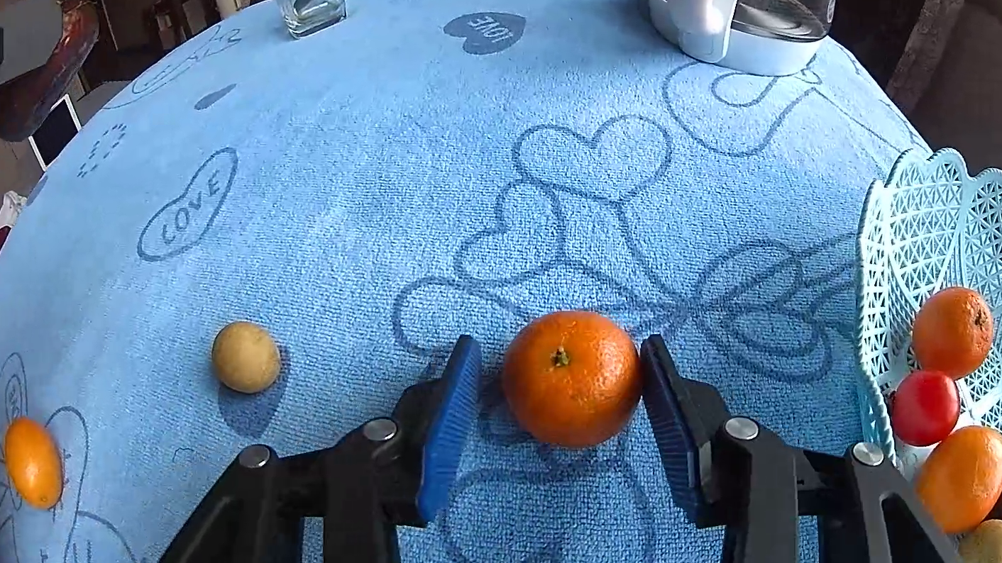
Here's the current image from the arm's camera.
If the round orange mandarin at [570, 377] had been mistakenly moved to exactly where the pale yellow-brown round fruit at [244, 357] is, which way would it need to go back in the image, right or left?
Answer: right
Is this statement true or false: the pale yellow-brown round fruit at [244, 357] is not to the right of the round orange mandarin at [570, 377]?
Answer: true
